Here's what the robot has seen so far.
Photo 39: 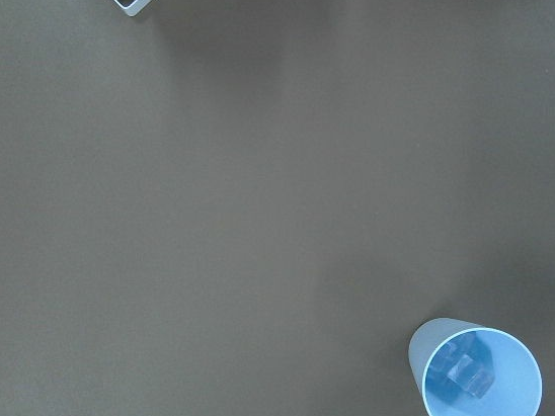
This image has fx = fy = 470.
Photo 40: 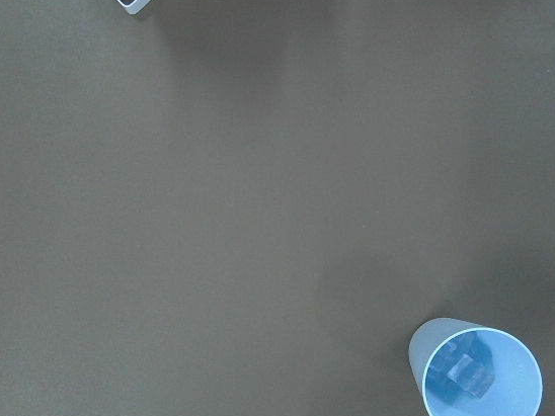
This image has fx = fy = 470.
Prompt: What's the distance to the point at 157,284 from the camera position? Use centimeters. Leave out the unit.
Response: 39.0

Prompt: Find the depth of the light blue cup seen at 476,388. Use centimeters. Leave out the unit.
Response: 34.5

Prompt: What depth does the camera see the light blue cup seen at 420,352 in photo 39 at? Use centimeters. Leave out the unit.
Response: 33.5

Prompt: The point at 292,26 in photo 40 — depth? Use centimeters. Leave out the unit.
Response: 39.5

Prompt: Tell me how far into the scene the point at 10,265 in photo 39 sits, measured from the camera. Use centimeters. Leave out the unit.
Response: 39.3

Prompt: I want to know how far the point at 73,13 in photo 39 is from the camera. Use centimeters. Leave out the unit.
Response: 40.0

